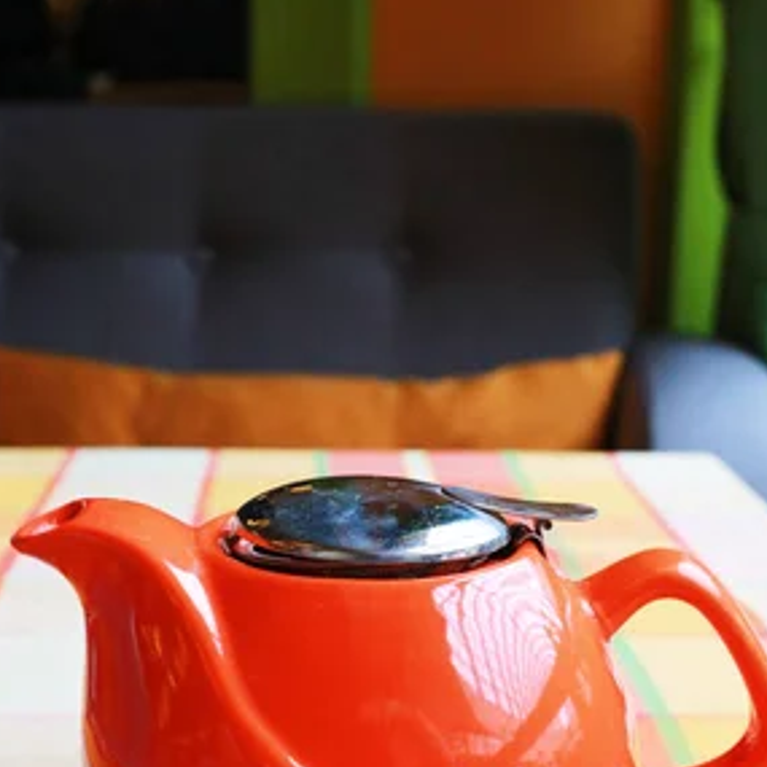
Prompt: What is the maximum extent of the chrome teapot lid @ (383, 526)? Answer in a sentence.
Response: It's about 105 mm long.

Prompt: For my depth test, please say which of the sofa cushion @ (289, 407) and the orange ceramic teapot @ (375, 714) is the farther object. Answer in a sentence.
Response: The sofa cushion is deeper.

